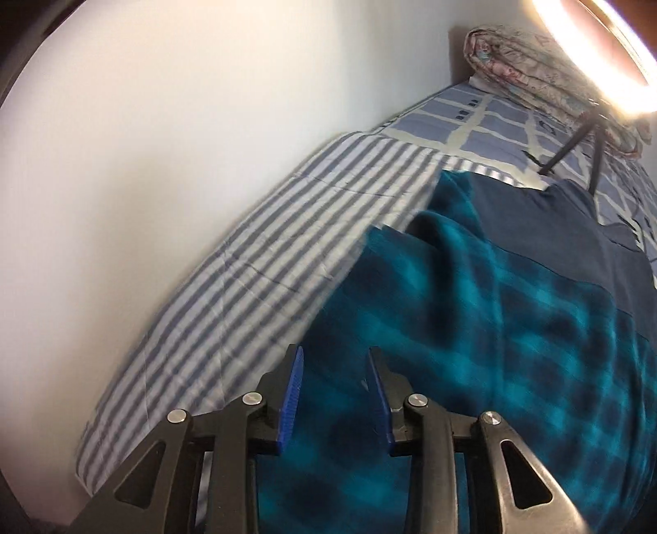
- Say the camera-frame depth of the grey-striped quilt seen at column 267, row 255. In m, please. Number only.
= 0.26
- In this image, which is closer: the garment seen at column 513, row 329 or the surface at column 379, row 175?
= garment seen at column 513, row 329
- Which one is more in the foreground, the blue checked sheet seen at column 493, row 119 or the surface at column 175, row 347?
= surface at column 175, row 347
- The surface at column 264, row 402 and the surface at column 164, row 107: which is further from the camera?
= surface at column 164, row 107
